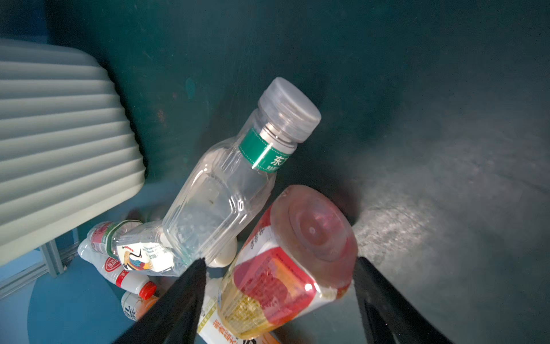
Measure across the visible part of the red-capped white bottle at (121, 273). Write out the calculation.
Actual span ≈ 20.8 cm
Opposite edges: (78, 247), (153, 293)
Span in pixels = √((153 − 78)² + (293 − 247)²) = 88 px
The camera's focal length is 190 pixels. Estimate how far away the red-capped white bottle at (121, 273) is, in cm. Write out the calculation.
Depth = focal length × actual span ÷ span in pixels = 190 × 20.8 ÷ 88 = 44.9 cm
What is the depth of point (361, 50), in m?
0.117
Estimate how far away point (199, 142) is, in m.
0.215
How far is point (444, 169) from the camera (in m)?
0.115
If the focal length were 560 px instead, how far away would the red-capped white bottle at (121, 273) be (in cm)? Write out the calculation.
Depth = focal length × actual span ÷ span in pixels = 560 × 20.8 ÷ 88 = 132.4 cm
